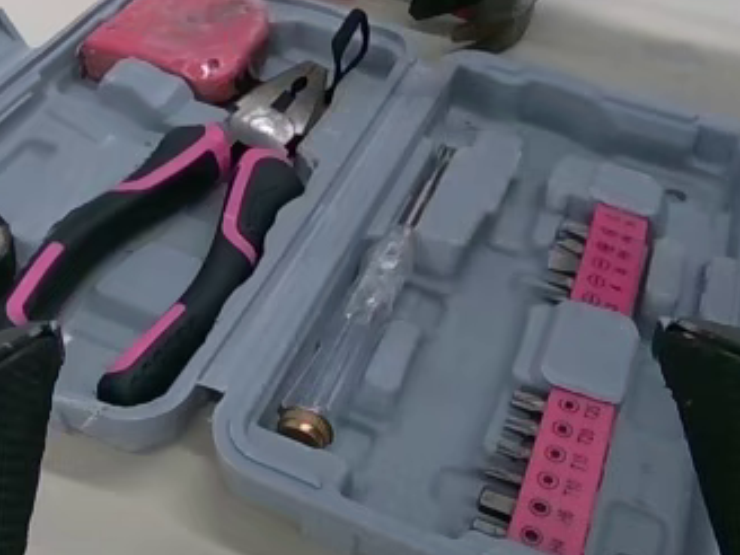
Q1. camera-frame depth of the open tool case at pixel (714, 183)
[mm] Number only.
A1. 313

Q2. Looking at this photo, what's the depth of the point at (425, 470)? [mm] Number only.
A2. 221

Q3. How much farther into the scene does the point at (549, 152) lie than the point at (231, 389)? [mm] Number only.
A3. 106

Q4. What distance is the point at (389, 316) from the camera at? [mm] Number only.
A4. 249

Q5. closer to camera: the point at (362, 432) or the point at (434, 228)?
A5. point at (362, 432)

